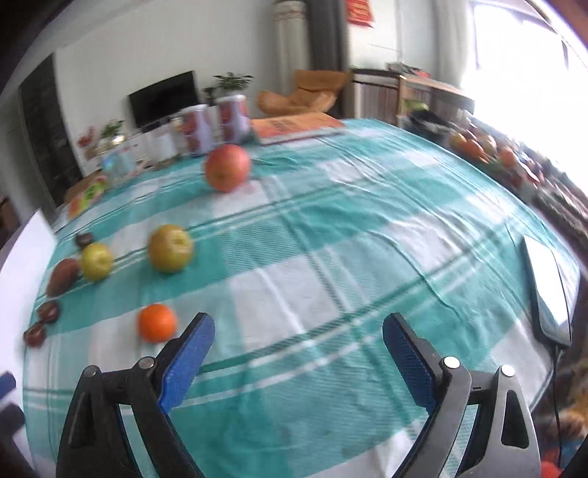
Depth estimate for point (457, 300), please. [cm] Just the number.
15.6

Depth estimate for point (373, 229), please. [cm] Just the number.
22.8

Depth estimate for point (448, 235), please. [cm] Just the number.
21.4

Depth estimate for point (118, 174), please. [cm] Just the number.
38.4

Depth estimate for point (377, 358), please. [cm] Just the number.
13.6

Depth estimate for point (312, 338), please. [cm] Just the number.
15.2

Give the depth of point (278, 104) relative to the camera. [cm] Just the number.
165.2

